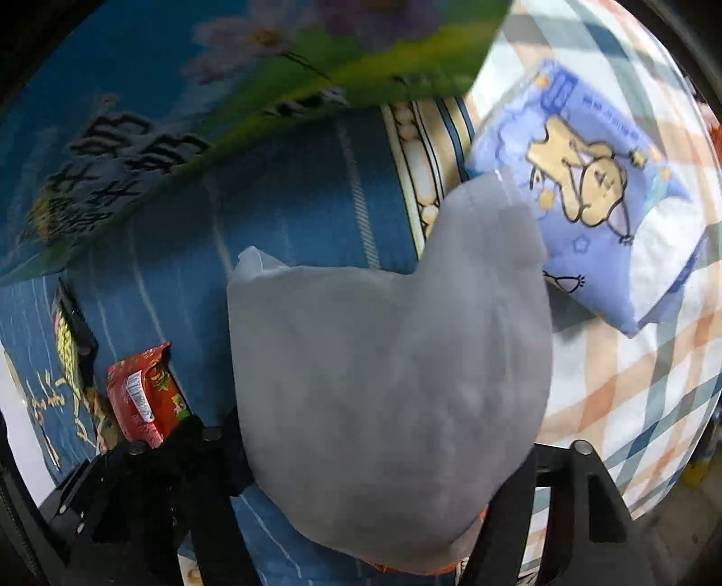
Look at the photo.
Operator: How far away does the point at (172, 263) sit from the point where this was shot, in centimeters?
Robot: 10.8
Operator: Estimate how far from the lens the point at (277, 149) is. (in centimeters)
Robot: 9.4
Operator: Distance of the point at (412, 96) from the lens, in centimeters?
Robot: 8.1
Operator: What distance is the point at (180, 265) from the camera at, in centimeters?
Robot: 10.7
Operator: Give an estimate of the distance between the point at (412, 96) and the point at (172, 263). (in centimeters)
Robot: 12.5
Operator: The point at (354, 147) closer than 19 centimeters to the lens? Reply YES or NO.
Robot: YES.
